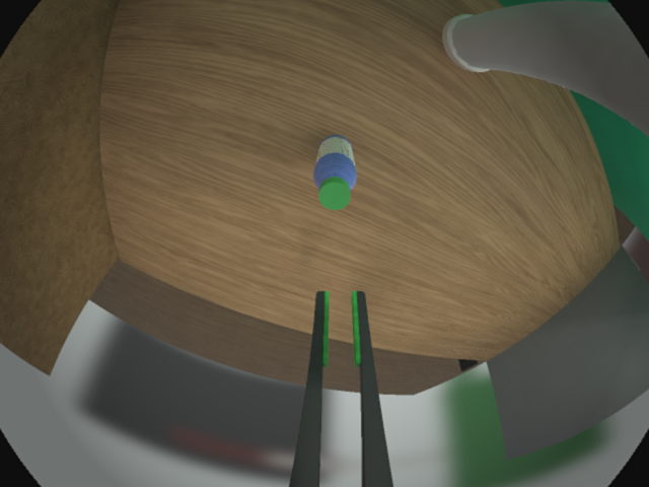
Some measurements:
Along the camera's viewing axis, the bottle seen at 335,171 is 223 mm out.
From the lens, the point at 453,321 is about 631 mm away.
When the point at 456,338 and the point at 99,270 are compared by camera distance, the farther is the point at 456,338.
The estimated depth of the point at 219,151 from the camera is 333 mm.
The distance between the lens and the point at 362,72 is 252 mm.
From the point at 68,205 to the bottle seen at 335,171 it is 565 mm.
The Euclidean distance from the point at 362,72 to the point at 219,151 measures 251 mm.
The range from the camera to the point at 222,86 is 265 mm.
